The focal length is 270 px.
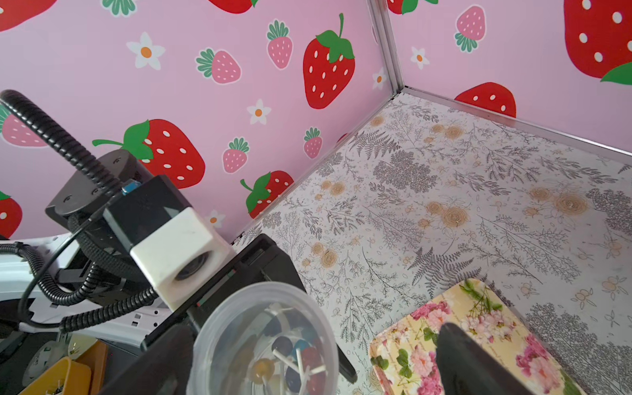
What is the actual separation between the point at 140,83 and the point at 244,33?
24.1 centimetres

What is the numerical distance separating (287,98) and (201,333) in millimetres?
677

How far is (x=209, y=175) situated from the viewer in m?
0.70

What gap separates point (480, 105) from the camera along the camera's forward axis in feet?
2.18

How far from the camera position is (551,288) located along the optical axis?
0.40 meters

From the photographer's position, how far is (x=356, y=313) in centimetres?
50.3

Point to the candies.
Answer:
[290,365]

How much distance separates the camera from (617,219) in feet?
1.36

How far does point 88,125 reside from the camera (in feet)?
1.72

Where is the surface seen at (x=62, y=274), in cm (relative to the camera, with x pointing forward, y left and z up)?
(25.2, 24.2, -6.9)

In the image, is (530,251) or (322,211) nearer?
(530,251)

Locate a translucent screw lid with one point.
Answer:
(266, 353)

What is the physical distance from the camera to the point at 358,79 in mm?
796

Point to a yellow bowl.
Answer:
(46, 394)

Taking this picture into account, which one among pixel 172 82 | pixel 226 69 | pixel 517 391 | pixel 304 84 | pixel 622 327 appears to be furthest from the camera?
pixel 304 84

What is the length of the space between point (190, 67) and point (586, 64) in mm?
730

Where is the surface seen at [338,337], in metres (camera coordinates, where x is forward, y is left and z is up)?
(0.493, -0.040, -0.238)

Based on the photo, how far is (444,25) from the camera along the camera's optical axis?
603mm

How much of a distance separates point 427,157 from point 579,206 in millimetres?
274

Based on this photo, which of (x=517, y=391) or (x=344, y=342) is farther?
(x=344, y=342)
